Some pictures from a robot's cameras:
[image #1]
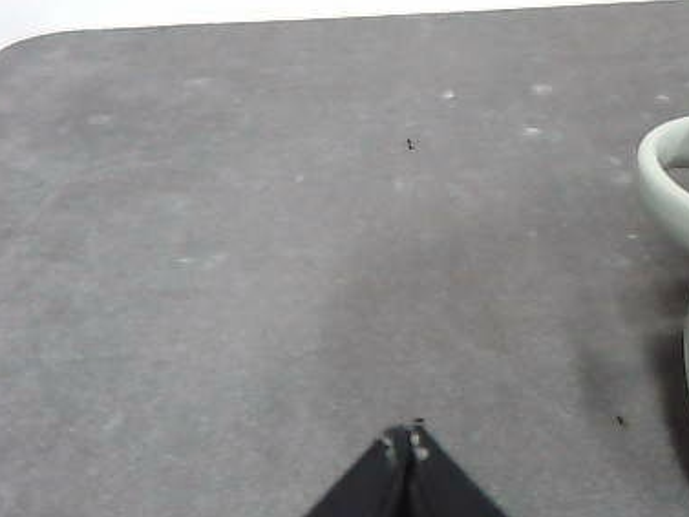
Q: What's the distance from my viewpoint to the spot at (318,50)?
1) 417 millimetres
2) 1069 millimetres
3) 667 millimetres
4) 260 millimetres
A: 3
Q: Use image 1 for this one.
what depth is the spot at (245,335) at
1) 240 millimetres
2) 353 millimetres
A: 2
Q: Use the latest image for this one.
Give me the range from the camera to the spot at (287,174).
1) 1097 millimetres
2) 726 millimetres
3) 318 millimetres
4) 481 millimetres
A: 4
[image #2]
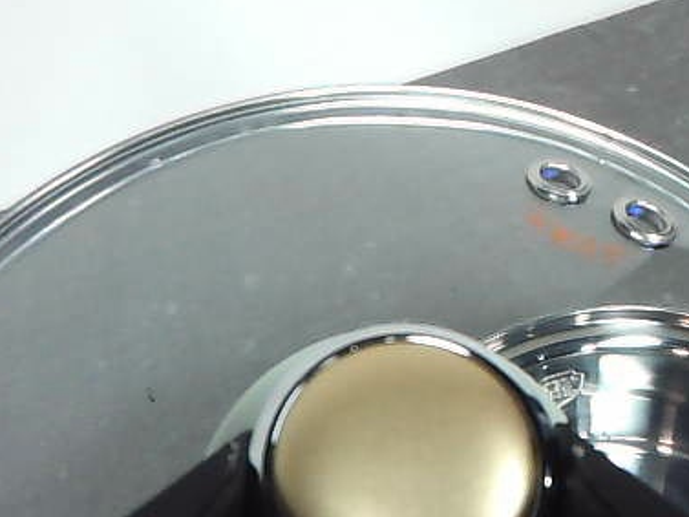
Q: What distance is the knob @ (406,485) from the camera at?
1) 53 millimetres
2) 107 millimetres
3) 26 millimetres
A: 2
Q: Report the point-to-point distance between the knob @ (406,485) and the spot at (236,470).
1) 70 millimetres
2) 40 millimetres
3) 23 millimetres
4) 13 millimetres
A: 3
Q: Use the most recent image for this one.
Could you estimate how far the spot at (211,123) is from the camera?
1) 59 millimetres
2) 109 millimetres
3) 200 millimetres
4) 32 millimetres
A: 3
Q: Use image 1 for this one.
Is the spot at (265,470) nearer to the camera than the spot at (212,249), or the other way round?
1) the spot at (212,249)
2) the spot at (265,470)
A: 2
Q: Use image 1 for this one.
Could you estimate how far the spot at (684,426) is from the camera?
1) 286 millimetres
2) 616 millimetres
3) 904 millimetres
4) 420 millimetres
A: 1
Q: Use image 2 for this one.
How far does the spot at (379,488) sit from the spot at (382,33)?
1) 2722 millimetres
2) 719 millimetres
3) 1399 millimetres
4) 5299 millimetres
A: 2
